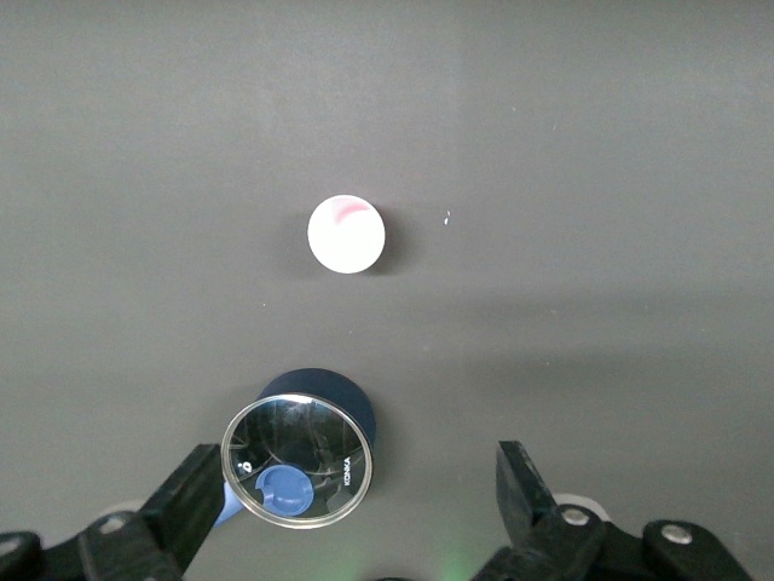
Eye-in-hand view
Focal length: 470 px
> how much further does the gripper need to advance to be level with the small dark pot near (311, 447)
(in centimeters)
~35.1 centimetres
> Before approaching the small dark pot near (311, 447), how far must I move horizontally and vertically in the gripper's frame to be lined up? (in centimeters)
left by 8.0 centimetres, down by 14.0 centimetres
